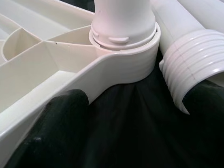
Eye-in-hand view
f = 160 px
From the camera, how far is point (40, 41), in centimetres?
14.3 cm

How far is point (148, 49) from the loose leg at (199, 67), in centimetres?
3.5 cm

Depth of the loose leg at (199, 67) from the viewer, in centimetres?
7.8 cm

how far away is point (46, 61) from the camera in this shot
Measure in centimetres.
14.0 cm

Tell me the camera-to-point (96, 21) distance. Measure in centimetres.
10.3 cm

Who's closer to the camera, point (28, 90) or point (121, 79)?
point (121, 79)

